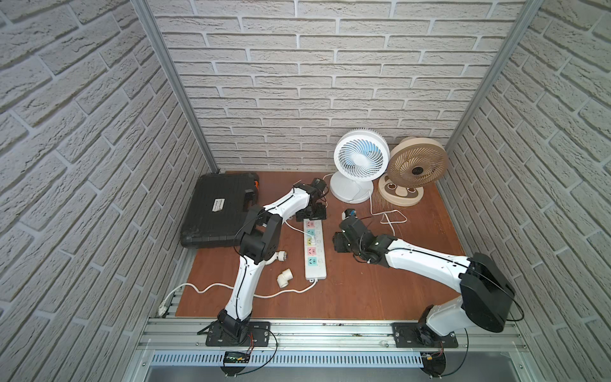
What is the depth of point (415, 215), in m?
1.06
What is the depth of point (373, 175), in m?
0.96
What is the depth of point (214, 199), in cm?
100.6
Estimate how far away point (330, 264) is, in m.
0.91
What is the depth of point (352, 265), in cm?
91.0
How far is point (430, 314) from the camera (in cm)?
64.5
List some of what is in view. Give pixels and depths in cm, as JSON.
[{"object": "white desk fan", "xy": [361, 155], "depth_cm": 90.8}, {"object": "beige bear desk fan", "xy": [414, 164], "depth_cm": 92.2}, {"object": "white pipe elbow fitting", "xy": [283, 279], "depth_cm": 84.4}, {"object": "black plastic tool case", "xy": [221, 207], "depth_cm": 98.3}]
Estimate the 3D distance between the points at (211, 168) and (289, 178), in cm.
42.2
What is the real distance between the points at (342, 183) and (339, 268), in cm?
42.8
